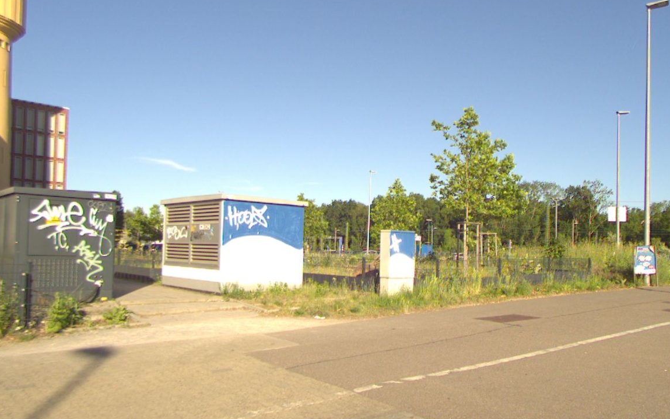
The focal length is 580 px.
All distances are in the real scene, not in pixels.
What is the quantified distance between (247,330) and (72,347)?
2384mm

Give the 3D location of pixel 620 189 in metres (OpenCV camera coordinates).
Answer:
(15.76, -1.08, 31.28)

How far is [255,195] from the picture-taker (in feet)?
39.5

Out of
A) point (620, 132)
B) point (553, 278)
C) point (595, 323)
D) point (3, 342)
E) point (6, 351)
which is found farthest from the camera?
point (620, 132)

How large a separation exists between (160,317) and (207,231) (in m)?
2.89

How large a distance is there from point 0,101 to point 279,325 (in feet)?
244

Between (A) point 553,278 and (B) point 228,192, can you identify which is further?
(A) point 553,278

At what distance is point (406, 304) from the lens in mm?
10739

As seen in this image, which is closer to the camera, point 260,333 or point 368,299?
point 260,333

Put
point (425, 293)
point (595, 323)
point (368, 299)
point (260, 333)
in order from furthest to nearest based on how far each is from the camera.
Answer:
point (425, 293) → point (368, 299) → point (595, 323) → point (260, 333)

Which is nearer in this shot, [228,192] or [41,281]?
[41,281]

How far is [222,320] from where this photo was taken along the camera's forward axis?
929cm

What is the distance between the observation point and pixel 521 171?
26.1m

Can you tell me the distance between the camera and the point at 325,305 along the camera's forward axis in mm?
10410

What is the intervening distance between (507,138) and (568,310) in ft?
28.7

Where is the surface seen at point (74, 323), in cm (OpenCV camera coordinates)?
(-375, 158, 848)

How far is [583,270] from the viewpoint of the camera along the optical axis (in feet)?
58.3

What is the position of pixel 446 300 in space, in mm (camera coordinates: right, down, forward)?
(2270, 1755, 11502)

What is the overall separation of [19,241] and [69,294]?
110 cm

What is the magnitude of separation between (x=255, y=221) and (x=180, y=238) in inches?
81.3

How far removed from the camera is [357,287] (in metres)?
12.4

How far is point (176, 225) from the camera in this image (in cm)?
1321

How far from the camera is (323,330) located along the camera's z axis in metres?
8.41
